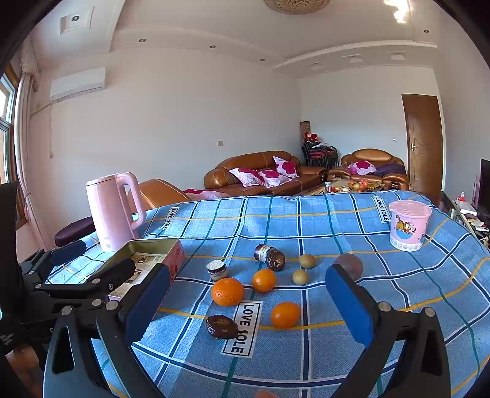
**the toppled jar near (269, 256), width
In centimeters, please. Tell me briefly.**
Measured across, the toppled jar near (269, 256) comes to 3.2 cm.

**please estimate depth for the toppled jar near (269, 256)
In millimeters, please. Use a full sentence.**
The distance between the lens and the toppled jar near (269, 256) is 309 mm.

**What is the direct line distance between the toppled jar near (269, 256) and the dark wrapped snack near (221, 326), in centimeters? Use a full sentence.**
Going straight from the toppled jar near (269, 256) to the dark wrapped snack near (221, 326) covers 15.2 cm.

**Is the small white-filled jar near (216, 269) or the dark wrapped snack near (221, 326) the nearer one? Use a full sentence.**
Between the small white-filled jar near (216, 269) and the dark wrapped snack near (221, 326), the one that comes first in depth is the dark wrapped snack.

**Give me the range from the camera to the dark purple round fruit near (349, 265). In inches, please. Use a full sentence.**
The camera is separated from the dark purple round fruit near (349, 265) by 9.3 in.

